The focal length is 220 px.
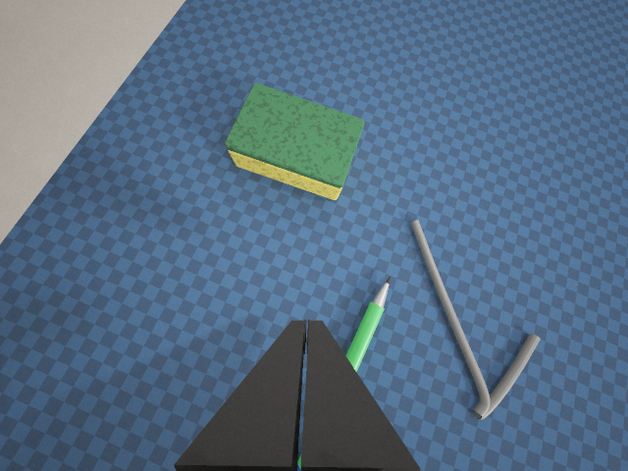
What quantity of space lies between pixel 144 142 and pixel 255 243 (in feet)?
0.417

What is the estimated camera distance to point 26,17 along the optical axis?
107.0 cm

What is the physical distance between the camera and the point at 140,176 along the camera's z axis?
0.588 feet

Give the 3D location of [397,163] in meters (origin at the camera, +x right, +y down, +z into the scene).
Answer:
(0.074, -0.063, 0.196)

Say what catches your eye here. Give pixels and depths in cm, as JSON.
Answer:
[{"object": "sponge", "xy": [294, 140], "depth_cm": 16.0}]

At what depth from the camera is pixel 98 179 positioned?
177 millimetres

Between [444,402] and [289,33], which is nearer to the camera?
[444,402]

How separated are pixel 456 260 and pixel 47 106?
162.3 centimetres

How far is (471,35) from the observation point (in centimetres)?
23.2

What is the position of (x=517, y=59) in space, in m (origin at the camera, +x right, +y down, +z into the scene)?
(0.209, -0.181, 0.230)

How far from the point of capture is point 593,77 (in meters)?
0.231

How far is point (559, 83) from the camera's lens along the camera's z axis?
0.742 feet

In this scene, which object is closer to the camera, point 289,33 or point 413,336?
point 413,336

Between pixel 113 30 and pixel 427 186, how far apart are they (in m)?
1.687

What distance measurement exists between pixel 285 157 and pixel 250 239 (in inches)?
2.64

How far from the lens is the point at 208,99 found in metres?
0.198

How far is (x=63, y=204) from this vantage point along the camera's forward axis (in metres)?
0.171

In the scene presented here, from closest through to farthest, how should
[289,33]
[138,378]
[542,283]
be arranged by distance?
1. [138,378]
2. [542,283]
3. [289,33]
